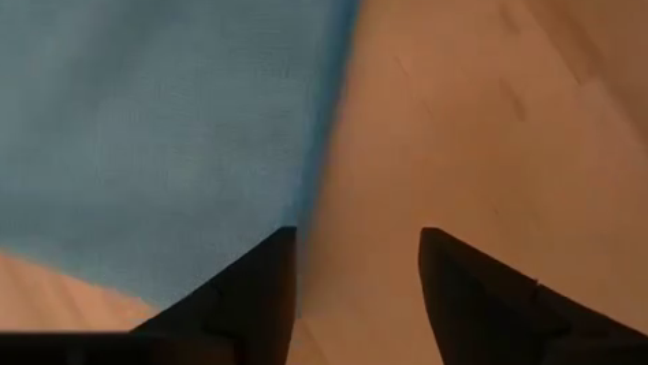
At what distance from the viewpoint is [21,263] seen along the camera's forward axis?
0.180 metres

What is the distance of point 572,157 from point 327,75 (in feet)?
0.243

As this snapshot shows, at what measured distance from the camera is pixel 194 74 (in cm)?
14.9

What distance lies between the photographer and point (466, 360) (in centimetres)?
8.0

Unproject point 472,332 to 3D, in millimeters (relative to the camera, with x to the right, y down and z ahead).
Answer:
(26, 26, 77)

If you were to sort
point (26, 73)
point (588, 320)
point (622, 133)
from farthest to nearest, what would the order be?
point (26, 73), point (622, 133), point (588, 320)

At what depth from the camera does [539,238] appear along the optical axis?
0.126 metres

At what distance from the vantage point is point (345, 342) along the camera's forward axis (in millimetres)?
145

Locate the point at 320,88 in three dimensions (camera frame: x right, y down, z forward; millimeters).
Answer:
(-1, -29, 138)

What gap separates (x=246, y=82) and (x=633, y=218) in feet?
0.393

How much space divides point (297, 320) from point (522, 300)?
0.094 metres

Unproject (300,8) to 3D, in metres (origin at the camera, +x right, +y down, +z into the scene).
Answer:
(-0.007, -0.054, 0.136)

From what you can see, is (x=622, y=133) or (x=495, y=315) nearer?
(x=495, y=315)

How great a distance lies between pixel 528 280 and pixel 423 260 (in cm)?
2.9

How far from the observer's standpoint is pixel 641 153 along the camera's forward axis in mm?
116

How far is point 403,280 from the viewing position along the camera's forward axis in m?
0.138

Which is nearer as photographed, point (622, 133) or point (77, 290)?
point (622, 133)

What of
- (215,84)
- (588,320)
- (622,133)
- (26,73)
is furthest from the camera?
(26,73)

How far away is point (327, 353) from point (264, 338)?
0.277 feet

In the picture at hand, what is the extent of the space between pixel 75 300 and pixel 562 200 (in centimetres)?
17.7

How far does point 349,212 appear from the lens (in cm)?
14.0

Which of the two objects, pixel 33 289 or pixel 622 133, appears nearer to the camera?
pixel 622 133

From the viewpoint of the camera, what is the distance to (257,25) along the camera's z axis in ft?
0.462
